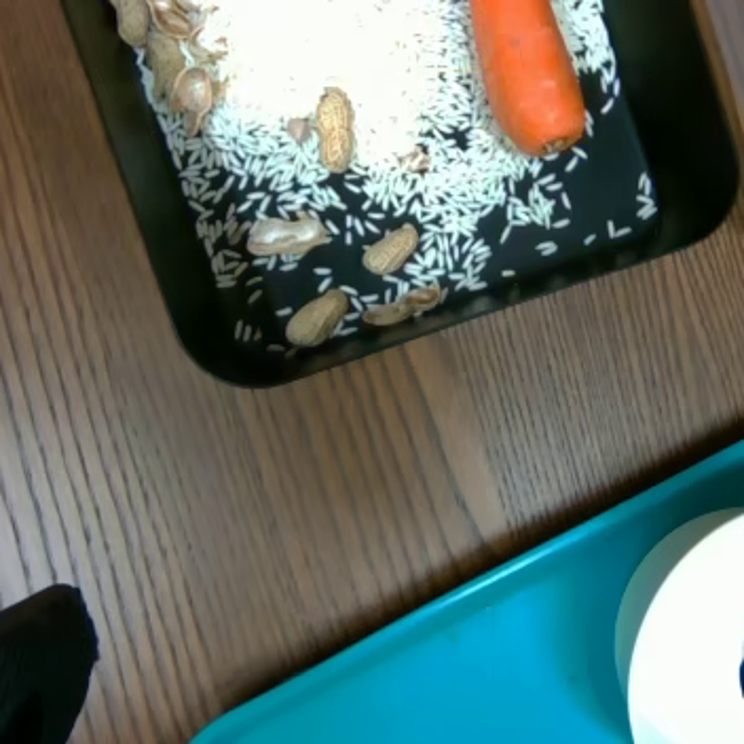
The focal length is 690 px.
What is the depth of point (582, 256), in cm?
25.7
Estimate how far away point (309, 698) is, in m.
0.25
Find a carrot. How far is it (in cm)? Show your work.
Position in the image: (533, 91)
Opposite edges: (484, 82), (571, 63)
Apparent span = sqrt((571 - 484)^2 + (82 - 63)^2) = 89 px
Real span: about 2.9 cm
Distance from the camera = focal length * real span / apparent span = 690 * 2.9 / 89 = 22.5 cm
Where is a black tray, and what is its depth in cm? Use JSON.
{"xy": [668, 96], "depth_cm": 23.9}
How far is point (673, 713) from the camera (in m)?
0.22
